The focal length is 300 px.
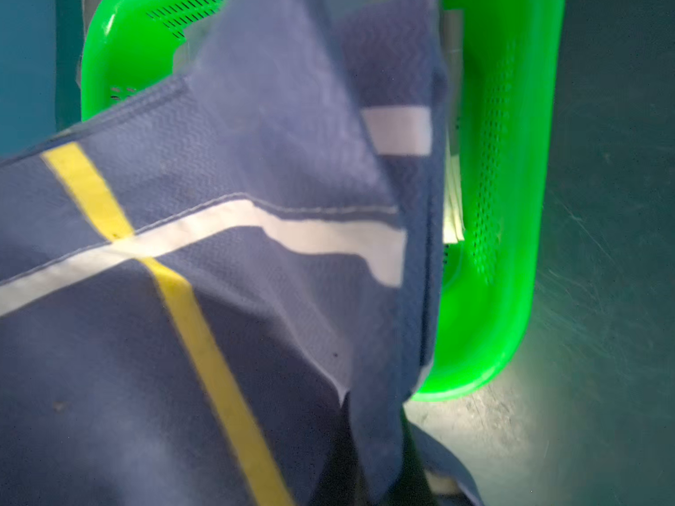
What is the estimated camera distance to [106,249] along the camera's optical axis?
112 mm

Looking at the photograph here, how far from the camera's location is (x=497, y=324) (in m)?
0.160

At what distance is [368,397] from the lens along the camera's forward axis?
0.076 m

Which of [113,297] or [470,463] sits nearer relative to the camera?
[113,297]

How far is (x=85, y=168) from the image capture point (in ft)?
0.336

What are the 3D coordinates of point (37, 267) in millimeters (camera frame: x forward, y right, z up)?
(114, -106, -5)

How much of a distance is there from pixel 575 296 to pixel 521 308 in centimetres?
10.9

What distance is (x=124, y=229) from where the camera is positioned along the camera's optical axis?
11.3 centimetres

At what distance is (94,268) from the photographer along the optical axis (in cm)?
11.2

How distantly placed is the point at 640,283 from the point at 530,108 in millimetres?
159

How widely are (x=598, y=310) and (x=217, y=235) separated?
26.3 cm

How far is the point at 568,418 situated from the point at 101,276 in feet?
1.028

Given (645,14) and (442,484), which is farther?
(645,14)

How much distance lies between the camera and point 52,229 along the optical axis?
10.8cm

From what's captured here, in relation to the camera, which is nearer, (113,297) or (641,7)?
(113,297)

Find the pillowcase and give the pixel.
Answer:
[164, 312]

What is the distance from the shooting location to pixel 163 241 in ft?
0.387

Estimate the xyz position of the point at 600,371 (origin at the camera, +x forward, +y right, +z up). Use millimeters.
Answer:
(216, 200, -84)
